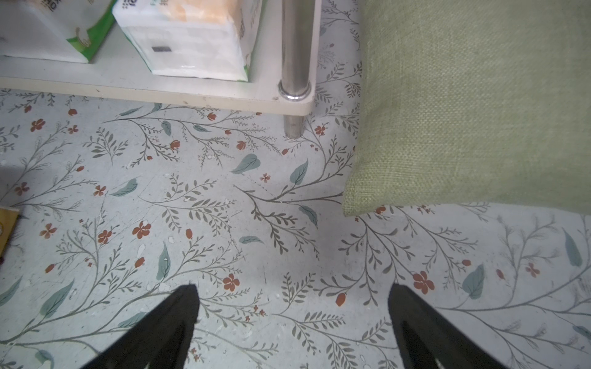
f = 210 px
**Question:** to reach the pillow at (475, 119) the gripper should move how much each direction in its frame
**Answer:** Right by 4.6 inches, up by 2.4 inches and forward by 2.9 inches

**Question:** How deep is the chrome leg at (294, 126) relative to the fingertips, in the gripper's pointing direction?
**Answer:** Approx. 6.7 inches

**Question:** Based on the wrist camera, what up or down move of the end effector aligns it with the chrome leg at (294, 126)?
**Answer:** Up by 1.4 inches

